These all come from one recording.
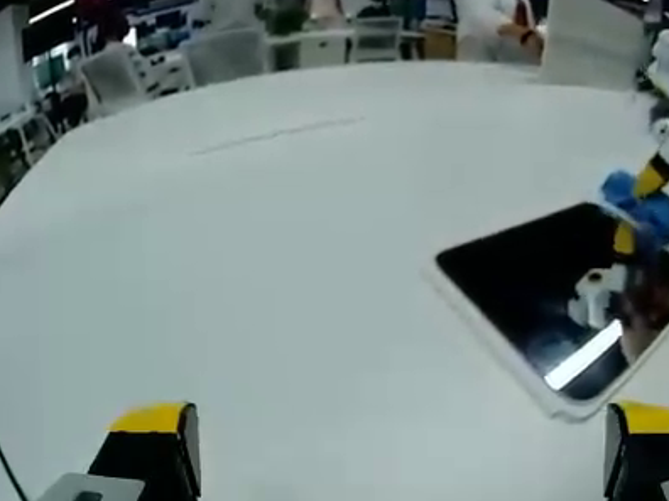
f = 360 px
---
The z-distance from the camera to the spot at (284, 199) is 37.1 cm.
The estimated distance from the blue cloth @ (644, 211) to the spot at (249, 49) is 250.1 cm.
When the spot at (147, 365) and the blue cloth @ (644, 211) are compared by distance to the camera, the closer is the spot at (147, 365).
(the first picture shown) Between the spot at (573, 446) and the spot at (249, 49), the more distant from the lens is the spot at (249, 49).
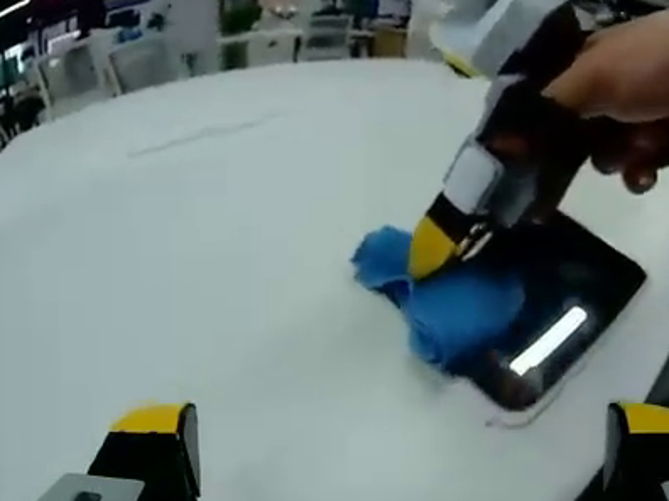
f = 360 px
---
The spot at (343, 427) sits 17.0 cm from the camera.
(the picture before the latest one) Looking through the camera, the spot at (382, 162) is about 43.0 cm away.
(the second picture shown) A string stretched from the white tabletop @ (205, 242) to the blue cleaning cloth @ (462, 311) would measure 21.9 cm.
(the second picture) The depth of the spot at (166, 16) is 190.7 cm.
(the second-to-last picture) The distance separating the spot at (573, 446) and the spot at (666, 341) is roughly 13.0 cm.
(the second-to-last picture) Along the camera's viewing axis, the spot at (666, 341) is 17.5 cm out.
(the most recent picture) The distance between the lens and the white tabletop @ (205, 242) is 30.1 cm.
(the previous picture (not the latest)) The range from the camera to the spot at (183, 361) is 21.6 cm.
